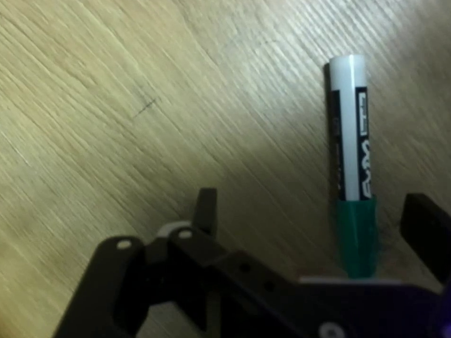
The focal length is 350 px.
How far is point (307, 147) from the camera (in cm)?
20.0
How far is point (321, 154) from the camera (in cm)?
20.0
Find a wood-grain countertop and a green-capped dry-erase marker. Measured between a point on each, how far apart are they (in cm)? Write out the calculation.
Wood-grain countertop: at (120, 132), depth ≈ 20.8 cm
Green-capped dry-erase marker: at (354, 156), depth ≈ 18.9 cm
Difference across the image ≈ 13.4 cm
Depth difference = 20.8 − 18.9 = 1.9 cm
Straight-line distance = √(difference across the image² + depth difference²) = √(13.4² + 1.9²) = 13.5 cm
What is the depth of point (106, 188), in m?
0.213
